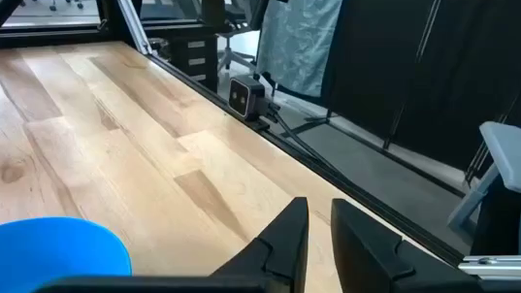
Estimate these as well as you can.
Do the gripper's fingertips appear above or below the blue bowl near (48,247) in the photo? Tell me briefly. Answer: In the photo, the gripper's fingertips are above the blue bowl near (48,247).
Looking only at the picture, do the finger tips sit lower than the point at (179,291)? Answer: No.
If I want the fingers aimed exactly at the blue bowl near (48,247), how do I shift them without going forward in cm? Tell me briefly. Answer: About 17.1 centimetres left and 6.7 centimetres down.
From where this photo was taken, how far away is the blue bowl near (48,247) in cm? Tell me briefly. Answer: Close to 20.4 centimetres.
